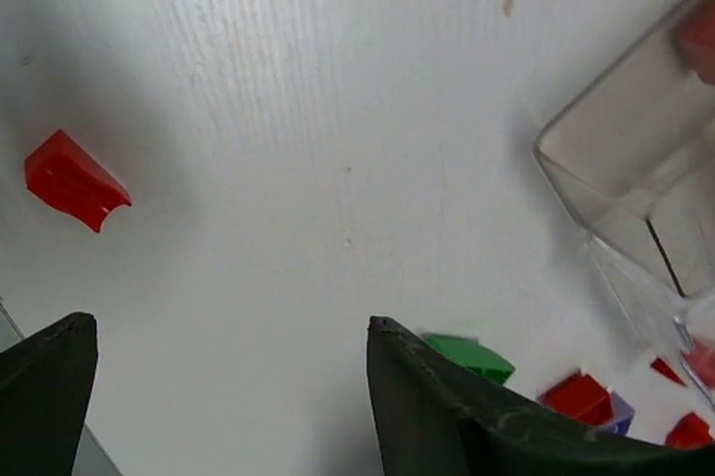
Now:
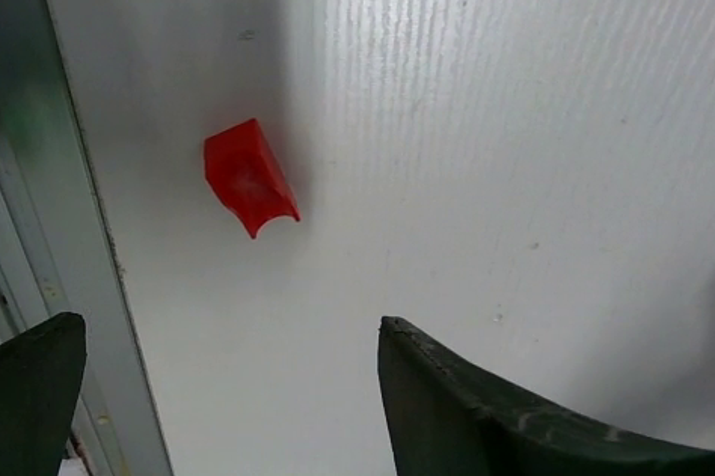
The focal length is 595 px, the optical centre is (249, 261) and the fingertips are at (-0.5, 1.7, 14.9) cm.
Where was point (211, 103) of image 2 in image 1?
[19, 126]
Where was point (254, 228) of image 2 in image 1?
[96, 223]
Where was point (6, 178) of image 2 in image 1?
out of view
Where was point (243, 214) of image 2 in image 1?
[81, 214]
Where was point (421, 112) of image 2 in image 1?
[199, 83]
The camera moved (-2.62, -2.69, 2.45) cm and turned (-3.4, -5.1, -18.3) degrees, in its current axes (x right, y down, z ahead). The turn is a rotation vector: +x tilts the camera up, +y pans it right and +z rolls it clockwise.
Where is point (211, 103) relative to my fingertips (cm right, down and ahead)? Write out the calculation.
Match in image 1: (19, 126)
Lens distortion: small
Without the rotation = (19, 126) rotated by (3.4, 5.1, 18.3) degrees = (132, 36)
Shift in x = 132 - 211 = -79 px
Pixels from centre = 132 - 249 = -117 px
Depth = (focal length × move right - pixels from centre × move ahead) / shift = (595 × (-2.62) - (-117) × 2.45) / (-79) = (-1558.9 - (-286.65)) / (-79) = -1272.25 / (-79) = 16.1 cm
Right of the camera = (x - centre x) × depth / focal length = (211 - 249) × 16.1 / 595 = -1.0 cm
Down from the camera = (y - centre y) × depth / focal length = (103 - 261) × 16.1 / 595 = -4.3 cm
From the fingertips = (right, down, depth) - fingertips = (-1.0, -4.3, 16.1) - (-0.5, 1.7, 14.9) = (-0.5, -6.0, 1.2) cm
Between the fingers? no
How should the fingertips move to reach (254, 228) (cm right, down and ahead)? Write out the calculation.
Match in image 1: (96, 223)
Lens distortion: small
Without the rotation = (96, 223) rotated by (3.4, 5.1, 18.3) degrees = (174, 151)
Shift in x = 174 - 254 = -80 px
Pixels from centre = 174 - 249 = -75 px
Depth = (focal length × move right - pixels from centre × move ahead) / shift = (595 × (-2.62) - (-75) × 2.45) / (-80) = (-1558.9 - (-183.75)) / (-80) = -1375.15 / (-80) = 17.2 cm
Right of the camera = (x - centre x) × depth / focal length = (254 - 249) × 17.2 / 595 = 0.1 cm
Down from the camera = (y - centre y) × depth / focal length = (228 - 261) × 17.2 / 595 = -1.0 cm
From the fingertips = (right, down, depth) - fingertips = (0.1, -1.0, 17.2) - (-0.5, 1.7, 14.9) = (0.6, -2.7, 2.3) cm
Between the fingers? no
